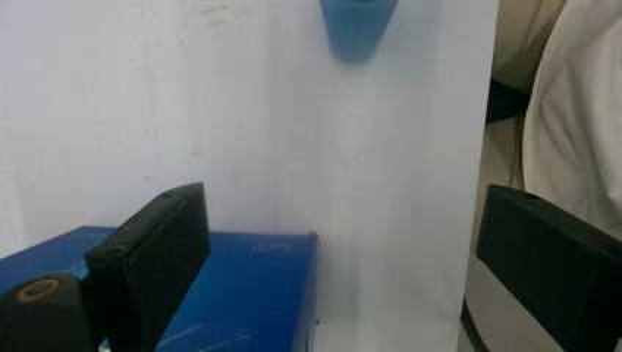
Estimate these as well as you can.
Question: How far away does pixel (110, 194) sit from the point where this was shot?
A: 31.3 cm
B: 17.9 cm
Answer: A: 31.3 cm

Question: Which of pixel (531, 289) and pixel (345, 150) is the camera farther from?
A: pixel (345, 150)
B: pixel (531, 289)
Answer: A: pixel (345, 150)

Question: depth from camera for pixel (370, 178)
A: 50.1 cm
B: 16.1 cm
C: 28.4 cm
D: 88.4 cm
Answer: C: 28.4 cm

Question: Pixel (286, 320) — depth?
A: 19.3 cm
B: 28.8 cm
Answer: A: 19.3 cm

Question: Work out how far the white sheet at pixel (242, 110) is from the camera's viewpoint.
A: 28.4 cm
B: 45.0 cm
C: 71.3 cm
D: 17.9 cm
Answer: A: 28.4 cm

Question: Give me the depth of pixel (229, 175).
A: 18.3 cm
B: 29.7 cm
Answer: B: 29.7 cm

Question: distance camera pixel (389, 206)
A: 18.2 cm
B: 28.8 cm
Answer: B: 28.8 cm

